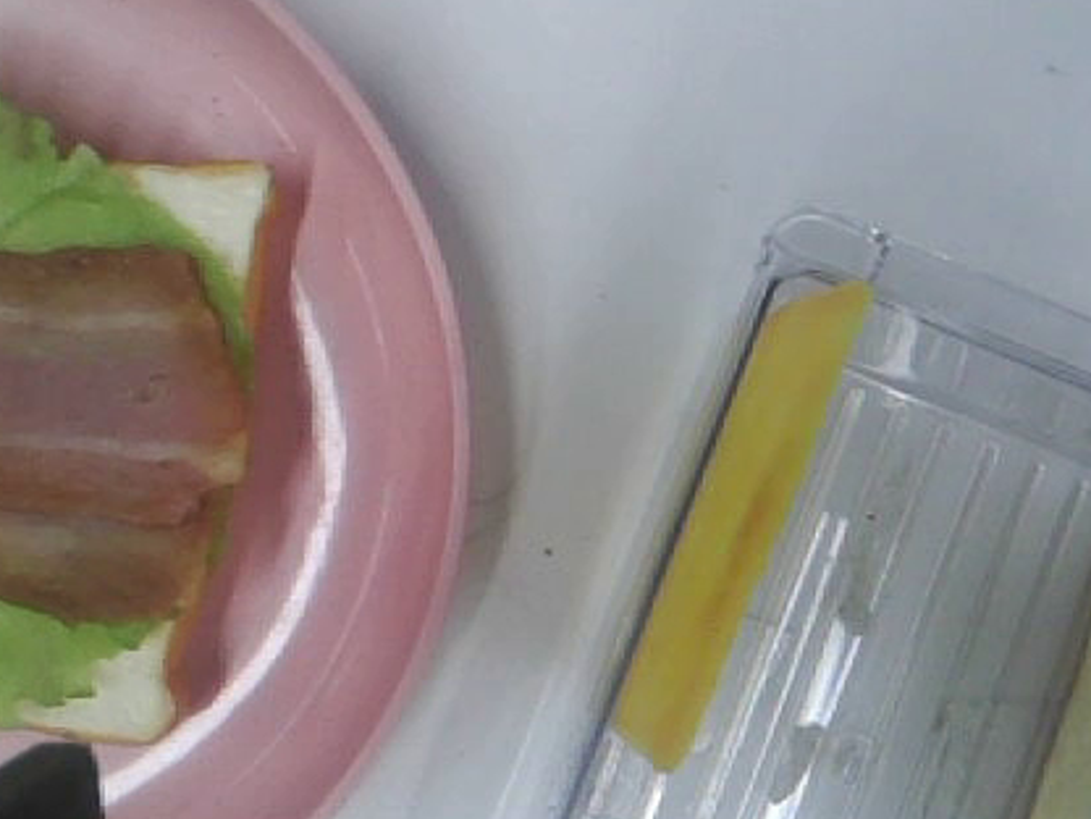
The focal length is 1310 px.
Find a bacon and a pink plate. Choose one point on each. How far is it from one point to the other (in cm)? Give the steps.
Bacon: pixel (66, 381), depth ≈ 23.0 cm
Pink plate: pixel (119, 30), depth ≈ 25.2 cm
Gap in the image plane ≈ 6.9 cm
Depth gap = 25.2 − 23.0 = 2.2 cm
Distance = √(gap in the image plane² + depth gap²) = √(6.9² + 2.2²) = 7.2 cm
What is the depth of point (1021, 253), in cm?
29.1
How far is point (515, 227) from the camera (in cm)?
27.3
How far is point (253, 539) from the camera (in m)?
0.264
